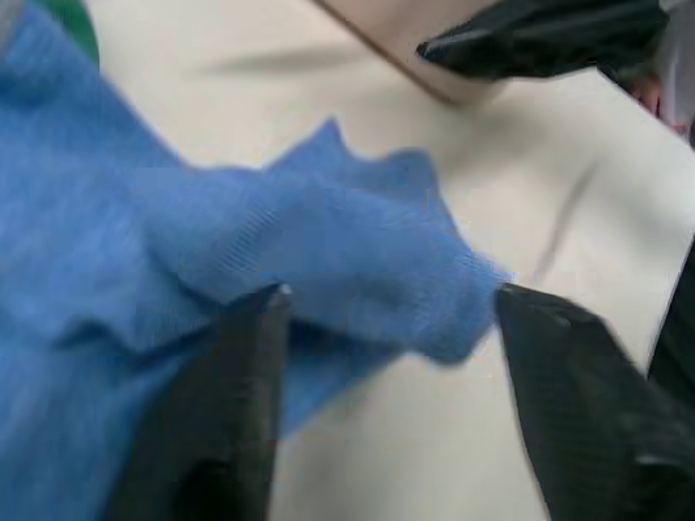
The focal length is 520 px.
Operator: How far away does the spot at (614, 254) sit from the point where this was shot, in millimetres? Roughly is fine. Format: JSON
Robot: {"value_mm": 291}
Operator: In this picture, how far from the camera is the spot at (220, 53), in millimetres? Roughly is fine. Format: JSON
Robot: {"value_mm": 241}
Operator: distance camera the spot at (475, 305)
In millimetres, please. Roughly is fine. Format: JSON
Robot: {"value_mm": 106}
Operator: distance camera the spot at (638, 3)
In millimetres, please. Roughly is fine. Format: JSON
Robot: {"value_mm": 156}
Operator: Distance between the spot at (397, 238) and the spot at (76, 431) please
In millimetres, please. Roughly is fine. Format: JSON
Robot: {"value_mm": 74}
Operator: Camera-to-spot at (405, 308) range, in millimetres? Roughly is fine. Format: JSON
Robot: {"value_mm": 105}
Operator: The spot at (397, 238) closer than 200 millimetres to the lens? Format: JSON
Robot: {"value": true}
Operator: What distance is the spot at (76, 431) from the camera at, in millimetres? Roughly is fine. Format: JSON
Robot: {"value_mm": 102}
